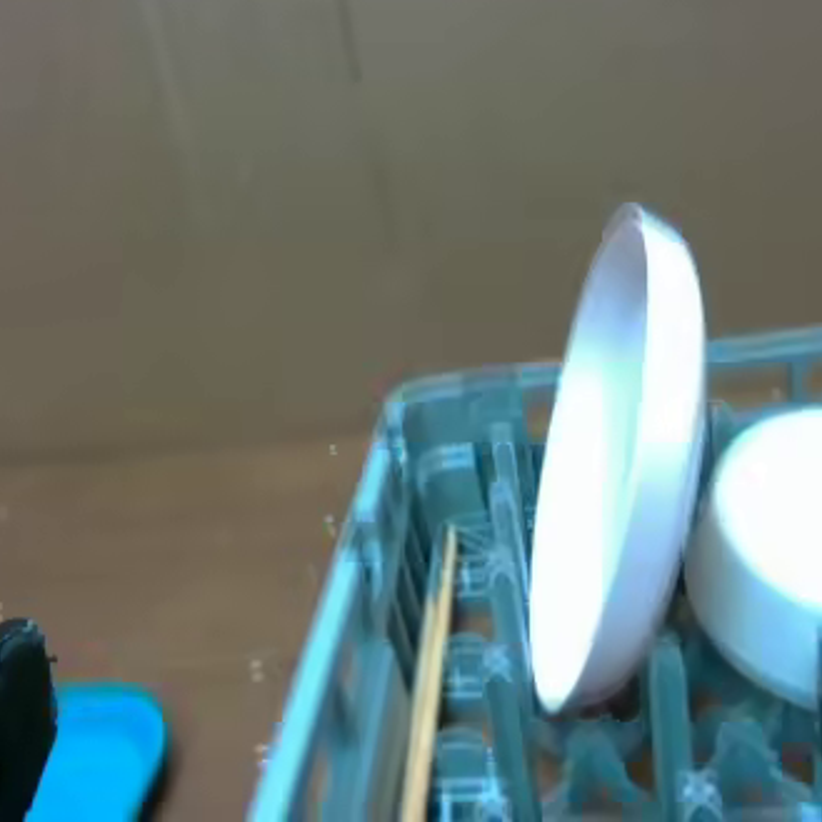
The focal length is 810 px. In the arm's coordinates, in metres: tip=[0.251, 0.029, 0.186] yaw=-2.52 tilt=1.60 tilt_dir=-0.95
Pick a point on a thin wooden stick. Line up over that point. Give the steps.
Thin wooden stick: at (438, 608)
Where the gripper would land: below the picture
Offset right in the picture: about -0.033 m
Offset up in the picture: about 0.245 m
Picture right, in the arm's axes = (cos(yaw), sin(yaw)) = (cos(-2.52), sin(-2.52)) = (-0.813, -0.582)
Picture up, in the arm's axes = (-sin(yaw), cos(yaw)) = (0.582, -0.813)
Move = offset right * picture right + offset up * picture up = -0.033 * (-0.813, -0.582) + 0.245 * (0.582, -0.813) = (0.169, -0.180) m
Target = tip + move = (0.251, 0.029) + (0.169, -0.180) = (0.420, -0.151) m
Length of the move = sqrt(0.169^2 + (-0.180)^2) = 0.247 m
Lined up before moving (within 0.02 m)? 0.247 >= 0.02, so no
